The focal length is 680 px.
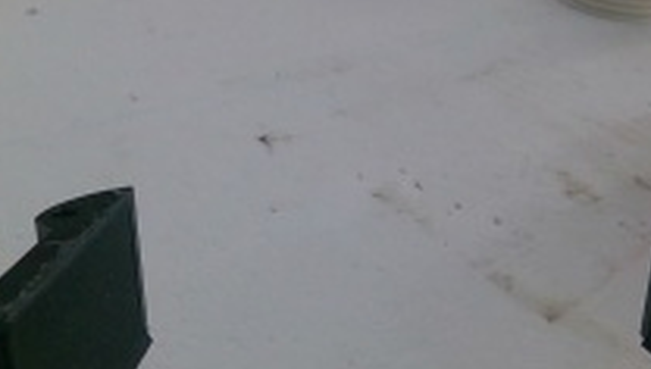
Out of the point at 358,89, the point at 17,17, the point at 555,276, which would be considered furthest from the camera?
the point at 17,17

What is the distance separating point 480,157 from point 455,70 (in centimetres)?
8.2

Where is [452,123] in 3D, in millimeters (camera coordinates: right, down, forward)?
(53, -25, 287)

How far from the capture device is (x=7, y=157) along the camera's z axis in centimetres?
22.7

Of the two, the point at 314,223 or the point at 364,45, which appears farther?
the point at 364,45

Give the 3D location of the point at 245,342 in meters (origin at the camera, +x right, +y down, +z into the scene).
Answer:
(-0.020, 0.040, 0.171)

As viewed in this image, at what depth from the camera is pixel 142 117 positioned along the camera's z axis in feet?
0.852

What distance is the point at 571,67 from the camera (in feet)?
1.176

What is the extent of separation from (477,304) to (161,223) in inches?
3.83

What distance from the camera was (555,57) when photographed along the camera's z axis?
367mm

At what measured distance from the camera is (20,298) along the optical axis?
0.070m

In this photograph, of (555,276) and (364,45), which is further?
(364,45)

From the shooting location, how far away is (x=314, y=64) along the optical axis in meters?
0.320

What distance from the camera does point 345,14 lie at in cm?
38.1

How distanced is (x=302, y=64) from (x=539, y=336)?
179mm

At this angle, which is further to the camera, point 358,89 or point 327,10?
point 327,10

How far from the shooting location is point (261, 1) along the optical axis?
0.380 meters

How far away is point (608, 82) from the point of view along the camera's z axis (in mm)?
346

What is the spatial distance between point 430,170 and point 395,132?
28 millimetres

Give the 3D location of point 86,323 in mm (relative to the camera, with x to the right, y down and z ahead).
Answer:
(-29, 17, 83)

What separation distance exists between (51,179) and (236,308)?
0.269 ft

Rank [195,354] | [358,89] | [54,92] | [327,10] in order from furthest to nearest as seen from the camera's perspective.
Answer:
[327,10] > [358,89] > [54,92] > [195,354]

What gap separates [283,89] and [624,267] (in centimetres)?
15.3
